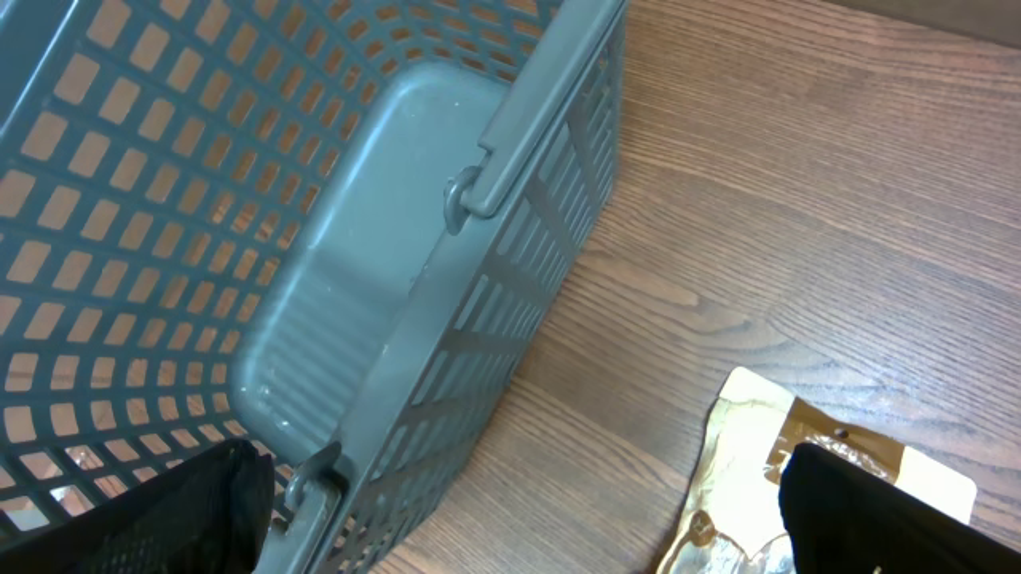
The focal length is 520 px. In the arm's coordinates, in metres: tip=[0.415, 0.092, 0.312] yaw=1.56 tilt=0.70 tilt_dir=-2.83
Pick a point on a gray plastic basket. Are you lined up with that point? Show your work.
Gray plastic basket: at (307, 184)
Where the gripper would land if lowered vertically: (618, 413)
Gap right in the picture: about -0.253 m
Gap up in the picture: about 0.188 m
Picture right, in the arm's axes = (cos(yaw), sin(yaw)) = (cos(1.56), sin(1.56)) = (0.011, 1.000)
Picture up, in the arm's axes = (-sin(yaw), cos(yaw)) = (-1.000, 0.011)
Move = gap right * picture right + gap up * picture up = -0.253 * (0.011, 1.000) + 0.188 * (-1.000, 0.011) = (-0.191, -0.251) m
Target = tip + move = (0.415, 0.092) + (-0.191, -0.251) = (0.224, -0.159) m
Distance to move = sqrt((-0.191)^2 + (-0.251)^2) = 0.315 m
Lined up (within 0.02 m)? 0.315 >= 0.02, so no
